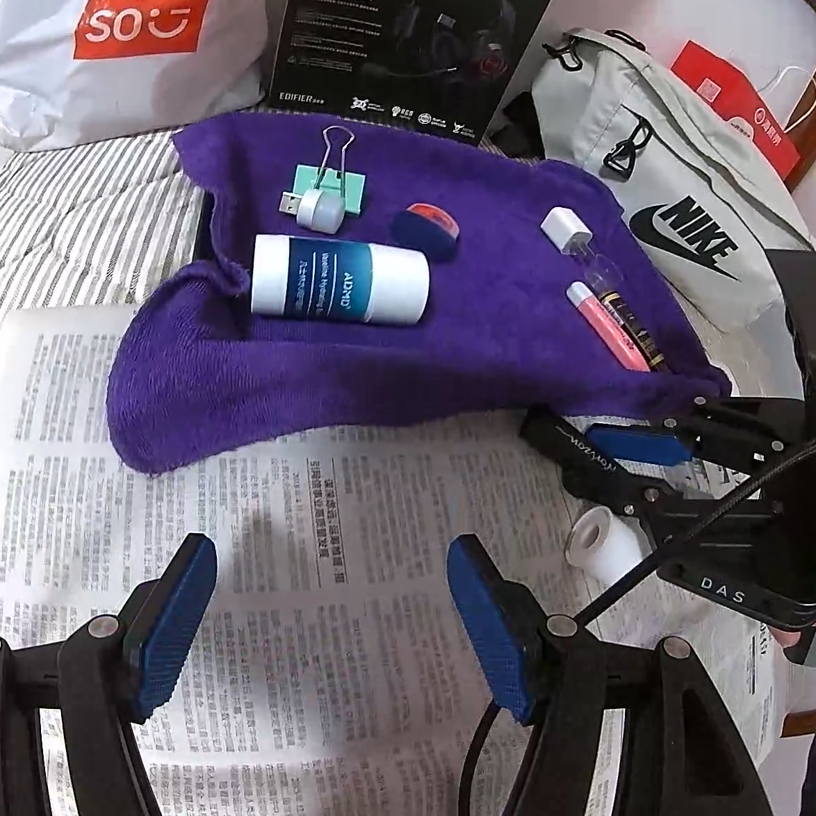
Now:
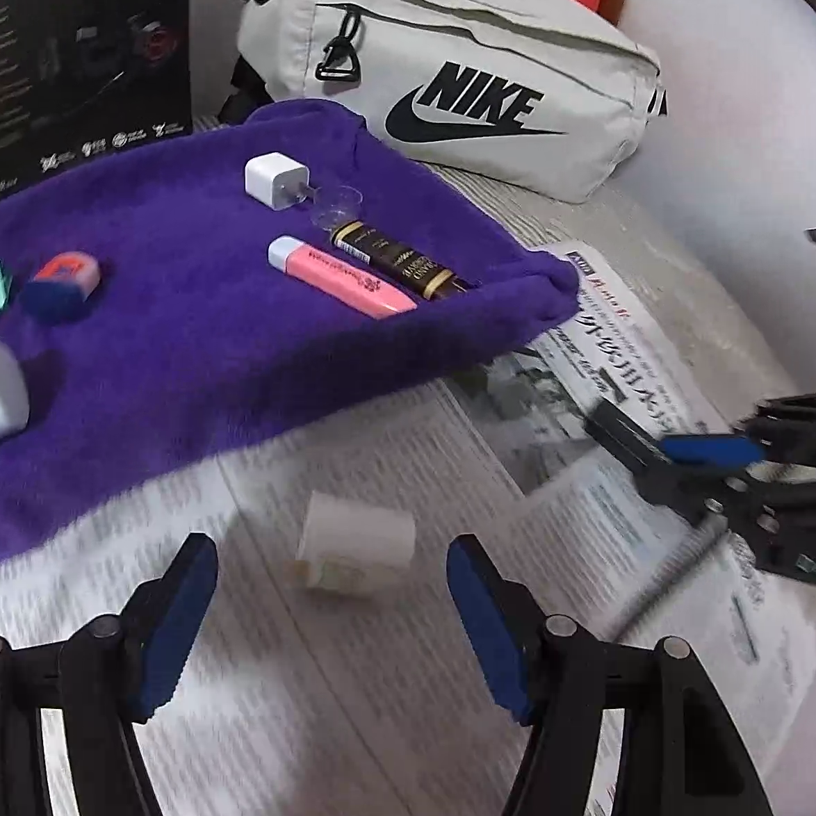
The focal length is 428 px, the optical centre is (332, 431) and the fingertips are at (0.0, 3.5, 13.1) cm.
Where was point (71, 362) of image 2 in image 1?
[437, 294]
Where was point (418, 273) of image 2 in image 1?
[648, 349]
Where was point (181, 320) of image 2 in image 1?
[515, 310]
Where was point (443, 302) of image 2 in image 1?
[659, 375]
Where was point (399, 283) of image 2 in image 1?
[635, 350]
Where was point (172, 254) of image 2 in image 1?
[499, 252]
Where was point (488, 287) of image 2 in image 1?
[685, 377]
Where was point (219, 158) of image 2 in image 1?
[524, 189]
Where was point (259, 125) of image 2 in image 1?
[551, 176]
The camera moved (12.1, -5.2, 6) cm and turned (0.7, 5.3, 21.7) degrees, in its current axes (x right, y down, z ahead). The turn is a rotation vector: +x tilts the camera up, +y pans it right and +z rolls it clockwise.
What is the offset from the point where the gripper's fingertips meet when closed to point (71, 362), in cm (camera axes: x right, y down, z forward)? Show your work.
Match in image 1: (437, 294)
Lens distortion: too large to triangulate
Estimated depth ~ 16.1 cm
Right of the camera ~ -11.4 cm
Down from the camera ~ -3.0 cm
Offset = (right, down, depth) - fingertips = (-11.4, -3.0, 16.1) - (0.0, 3.5, 13.1) = (-11.4, -6.5, 3.0) cm
Between the fingers? no
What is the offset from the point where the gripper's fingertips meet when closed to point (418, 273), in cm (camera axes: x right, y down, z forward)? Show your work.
Match in image 1: (648, 349)
Lens distortion: too large to triangulate
Estimated depth ~ 19.2 cm
Right of the camera ~ 4.1 cm
Down from the camera ~ -7.6 cm
Offset = (right, down, depth) - fingertips = (4.1, -7.6, 19.2) - (0.0, 3.5, 13.1) = (4.1, -11.1, 6.1) cm
Between the fingers? no
